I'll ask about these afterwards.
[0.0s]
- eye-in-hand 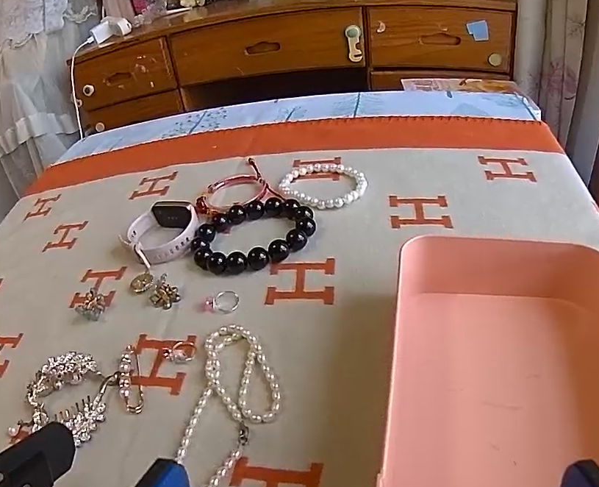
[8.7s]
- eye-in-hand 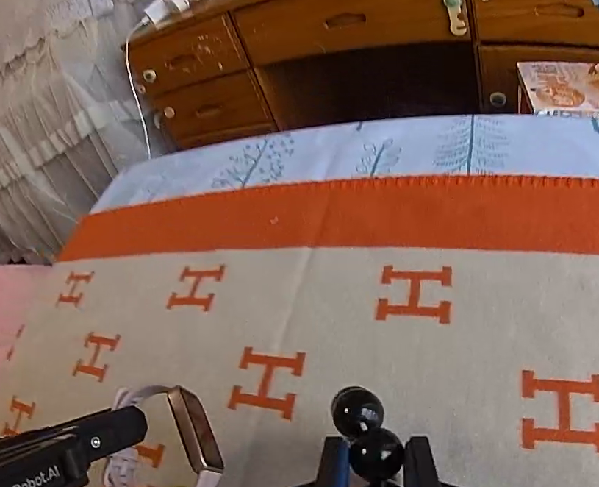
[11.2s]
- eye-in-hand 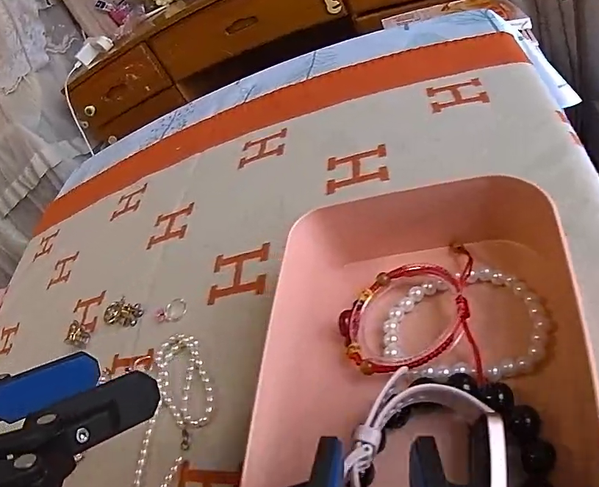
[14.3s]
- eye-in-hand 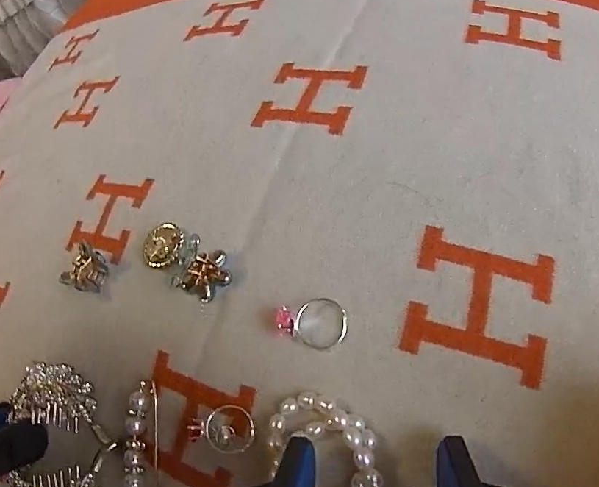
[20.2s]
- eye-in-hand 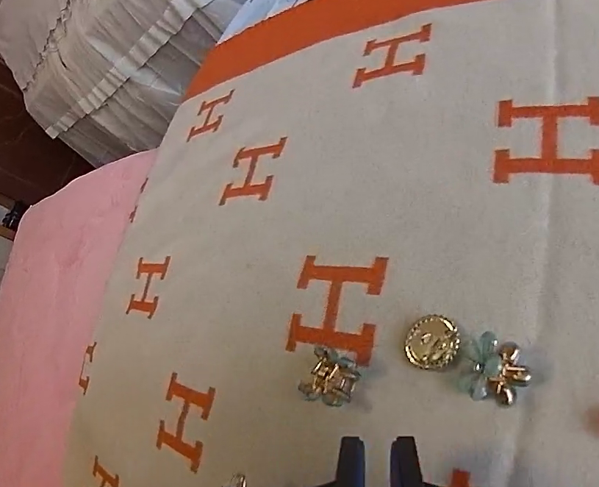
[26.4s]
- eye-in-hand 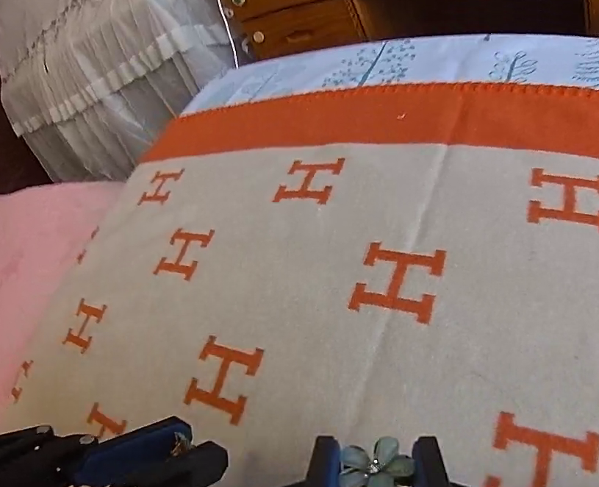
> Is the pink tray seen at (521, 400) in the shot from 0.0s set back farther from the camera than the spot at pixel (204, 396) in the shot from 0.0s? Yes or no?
No
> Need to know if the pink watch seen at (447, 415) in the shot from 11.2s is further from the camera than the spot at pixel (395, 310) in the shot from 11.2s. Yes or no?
No
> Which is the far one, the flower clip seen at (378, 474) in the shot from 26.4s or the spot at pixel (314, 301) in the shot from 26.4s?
The spot at pixel (314, 301) in the shot from 26.4s
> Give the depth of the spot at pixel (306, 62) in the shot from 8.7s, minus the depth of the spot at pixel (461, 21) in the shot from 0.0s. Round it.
0.14 meters
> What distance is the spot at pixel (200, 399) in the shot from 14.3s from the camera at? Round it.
0.15 meters
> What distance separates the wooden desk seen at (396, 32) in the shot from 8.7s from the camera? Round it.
0.82 meters
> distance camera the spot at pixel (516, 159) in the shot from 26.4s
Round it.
0.25 meters
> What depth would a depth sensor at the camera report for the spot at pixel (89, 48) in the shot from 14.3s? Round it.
0.32 meters
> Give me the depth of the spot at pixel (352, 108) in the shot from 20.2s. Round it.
0.23 meters
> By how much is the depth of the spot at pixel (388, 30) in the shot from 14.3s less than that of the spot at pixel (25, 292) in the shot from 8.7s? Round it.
0.55 meters
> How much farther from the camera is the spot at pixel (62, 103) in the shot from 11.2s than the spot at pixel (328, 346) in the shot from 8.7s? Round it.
1.01 meters
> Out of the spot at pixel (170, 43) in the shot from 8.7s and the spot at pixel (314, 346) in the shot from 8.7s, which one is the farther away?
The spot at pixel (170, 43) in the shot from 8.7s
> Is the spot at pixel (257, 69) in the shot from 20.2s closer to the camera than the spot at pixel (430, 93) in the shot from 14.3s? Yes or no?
No
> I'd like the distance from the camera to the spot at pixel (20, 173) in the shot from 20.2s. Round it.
2.66 meters
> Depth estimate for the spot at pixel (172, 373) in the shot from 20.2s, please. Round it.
0.24 meters
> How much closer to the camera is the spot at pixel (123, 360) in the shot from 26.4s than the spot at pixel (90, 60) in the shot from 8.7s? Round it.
0.80 meters
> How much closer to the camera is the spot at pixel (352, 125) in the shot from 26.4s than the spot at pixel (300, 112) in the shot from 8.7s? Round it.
0.79 meters
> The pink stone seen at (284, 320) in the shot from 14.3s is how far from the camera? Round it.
0.14 meters
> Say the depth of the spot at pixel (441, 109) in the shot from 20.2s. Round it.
0.19 meters
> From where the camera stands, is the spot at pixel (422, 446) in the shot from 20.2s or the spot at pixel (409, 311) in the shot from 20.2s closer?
The spot at pixel (422, 446) in the shot from 20.2s
